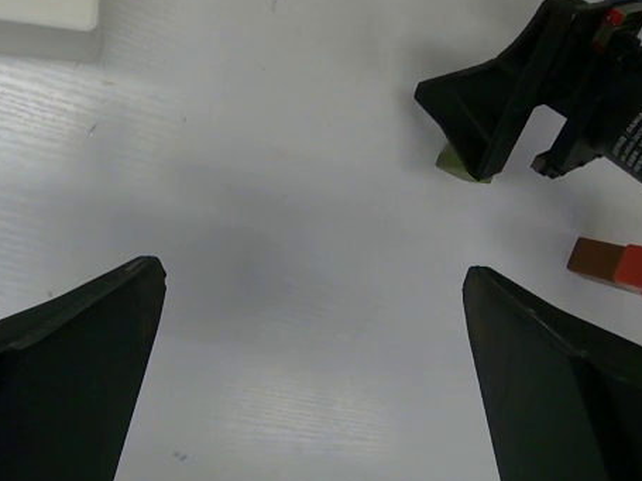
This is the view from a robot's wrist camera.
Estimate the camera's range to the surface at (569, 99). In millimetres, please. about 278 millimetres
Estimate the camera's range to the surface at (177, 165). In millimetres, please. about 331 millimetres
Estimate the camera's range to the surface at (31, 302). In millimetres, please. about 315 millimetres
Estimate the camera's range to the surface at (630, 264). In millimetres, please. about 391 millimetres
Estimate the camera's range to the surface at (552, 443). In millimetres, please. about 91 millimetres
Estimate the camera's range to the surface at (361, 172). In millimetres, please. about 376 millimetres
